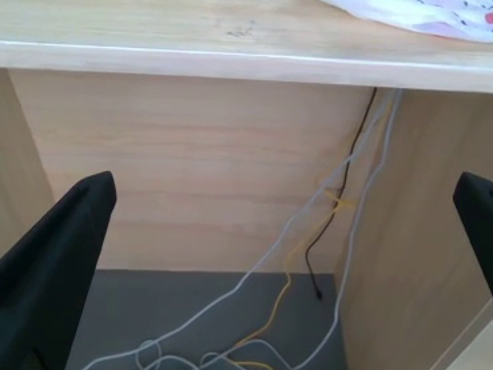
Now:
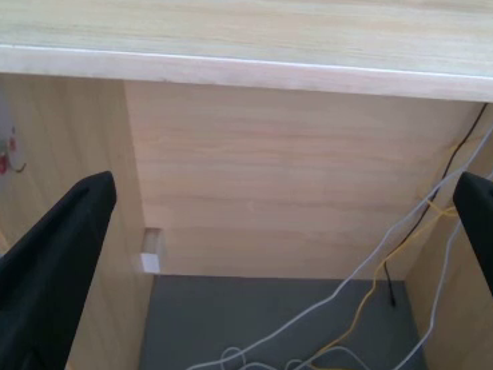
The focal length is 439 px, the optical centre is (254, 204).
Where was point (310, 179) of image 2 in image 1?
[215, 171]
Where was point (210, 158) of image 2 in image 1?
[110, 150]
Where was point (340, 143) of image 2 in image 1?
[236, 134]
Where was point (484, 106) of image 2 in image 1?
[373, 93]
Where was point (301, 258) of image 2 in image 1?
[223, 251]
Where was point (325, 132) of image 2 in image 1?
[219, 124]
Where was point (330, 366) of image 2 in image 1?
[245, 359]
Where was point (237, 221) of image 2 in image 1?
[151, 213]
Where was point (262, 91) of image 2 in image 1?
[147, 82]
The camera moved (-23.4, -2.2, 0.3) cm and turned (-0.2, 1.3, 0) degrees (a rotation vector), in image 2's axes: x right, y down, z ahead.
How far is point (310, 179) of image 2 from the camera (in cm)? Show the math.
Match in image 1: (215, 171)
Lens distortion: small
Corrected for the turn = (215, 171) rotated by (0.2, -1.3, 0) degrees = (205, 169)
Shift in x = 205 - 310 = -105 px
Pixels from centre = 205 - 254 = -49 px
Depth = (focal length * move right - pixels from centre * move ahead) / shift = (439 * (-23.4) - (-49) * 0.3) / (-105) = (-10272.6 - (-14.7)) / (-105) = -10257.9 / (-105) = 97.7 cm
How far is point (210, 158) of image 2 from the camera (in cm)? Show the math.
Match in image 1: (110, 150)
Lens distortion: small
Corrected for the turn = (110, 150) rotated by (0.2, -1.3, 0) degrees = (99, 148)
Shift in x = 99 - 210 = -111 px
Pixels from centre = 99 - 254 = -155 px
Depth = (focal length * move right - pixels from centre * move ahead) / shift = (439 * (-23.4) - (-155) * 0.3) / (-111) = (-10272.6 - (-46.5)) / (-111) = -10226.1 / (-111) = 92.1 cm
